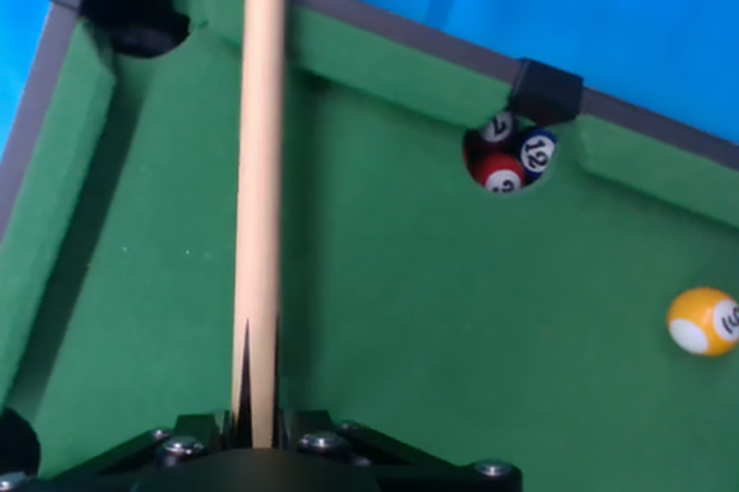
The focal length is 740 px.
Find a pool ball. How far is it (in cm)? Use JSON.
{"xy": [706, 318], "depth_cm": 27.5}
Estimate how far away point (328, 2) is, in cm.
25.5
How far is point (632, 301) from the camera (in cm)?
29.5
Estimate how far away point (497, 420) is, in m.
0.298
